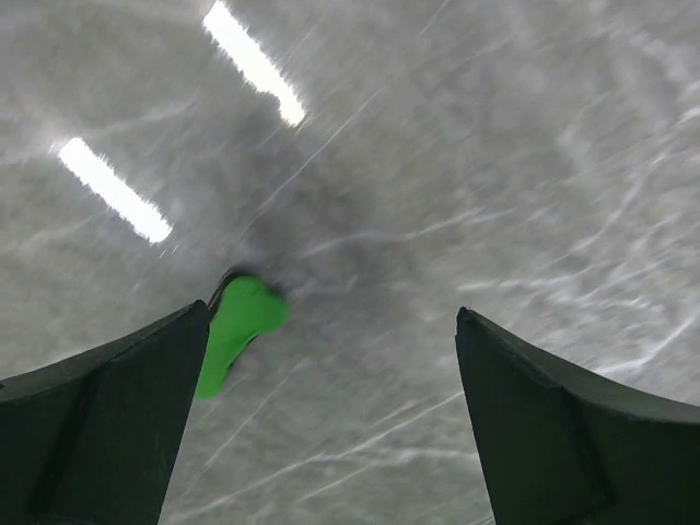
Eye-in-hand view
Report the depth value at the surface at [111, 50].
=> Its depth is about 19.2 centimeters.
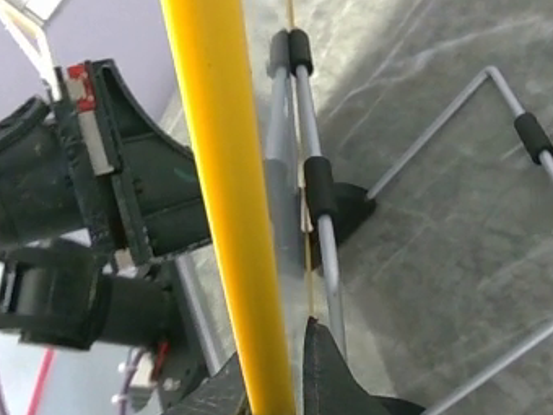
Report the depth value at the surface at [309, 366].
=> Its depth is about 11.1 centimeters.
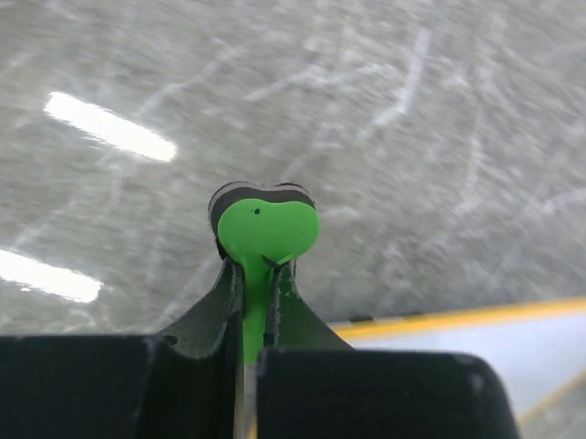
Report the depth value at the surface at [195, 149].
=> Its depth is about 36.7 centimeters.
